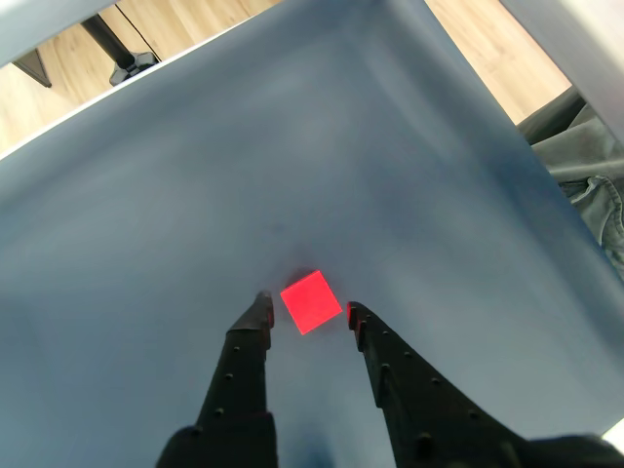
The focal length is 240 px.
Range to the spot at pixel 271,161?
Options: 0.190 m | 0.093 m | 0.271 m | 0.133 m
0.190 m
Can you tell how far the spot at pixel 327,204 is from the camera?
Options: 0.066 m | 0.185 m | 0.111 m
0.185 m
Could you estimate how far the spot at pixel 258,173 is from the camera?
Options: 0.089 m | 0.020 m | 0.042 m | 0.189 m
0.189 m
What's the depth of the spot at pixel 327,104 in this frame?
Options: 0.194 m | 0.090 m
0.194 m
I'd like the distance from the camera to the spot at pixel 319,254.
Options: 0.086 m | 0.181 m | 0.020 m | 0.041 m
0.181 m
